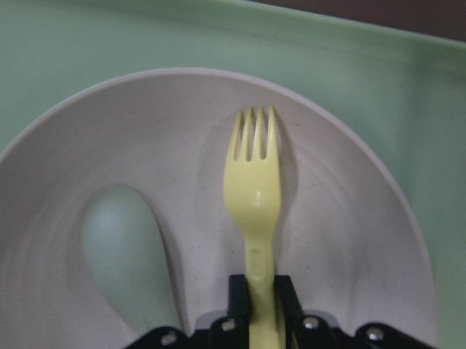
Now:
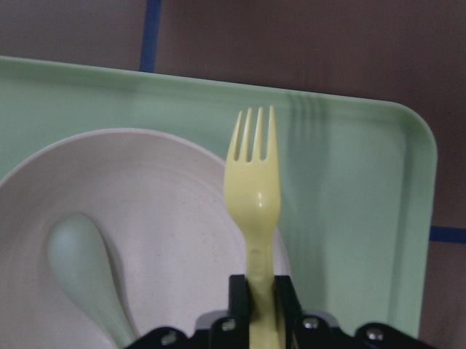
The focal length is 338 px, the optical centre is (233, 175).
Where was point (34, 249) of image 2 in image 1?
[61, 229]
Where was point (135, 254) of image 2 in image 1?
[197, 248]
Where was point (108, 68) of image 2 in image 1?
out of view
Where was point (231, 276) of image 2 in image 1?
on the gripper
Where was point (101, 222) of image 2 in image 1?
[154, 200]
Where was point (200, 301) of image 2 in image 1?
hidden
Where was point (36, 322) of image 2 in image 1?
[57, 328]
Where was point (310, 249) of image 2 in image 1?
[439, 262]
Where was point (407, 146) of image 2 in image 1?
out of view
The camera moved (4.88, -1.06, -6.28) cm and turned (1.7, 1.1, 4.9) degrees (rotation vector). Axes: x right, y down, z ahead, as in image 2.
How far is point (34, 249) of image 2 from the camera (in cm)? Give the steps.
In image 1: (61, 229)
Lens distortion: small
Corrected for the turn = (61, 229) rotated by (-1.7, -1.1, -4.9) degrees = (57, 255)
Parallax in x = 57 - 34 = 23 px
Pixels from centre = 57 - 233 = -176 px
Depth = (focal length · move right - pixels from centre · move ahead) / parallax = (338 · 4.88 - (-176) · (-6.28)) / 23 = (1649.44 - 1105.28) / 23 = 544.16 / 23 = 23.7 cm
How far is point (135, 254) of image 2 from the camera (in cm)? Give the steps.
In image 1: (197, 248)
Lens distortion: small
Corrected for the turn = (197, 248) rotated by (-1.7, -1.1, -4.9) degrees = (197, 262)
Parallax in x = 197 - 135 = 62 px
Pixels from centre = 197 - 233 = -36 px
Depth = (focal length · move right - pixels from centre · move ahead) / parallax = (338 · 4.88 - (-36) · (-6.28)) / 62 = (1649.44 - 226.08) / 62 = 1423.36 / 62 = 23.0 cm
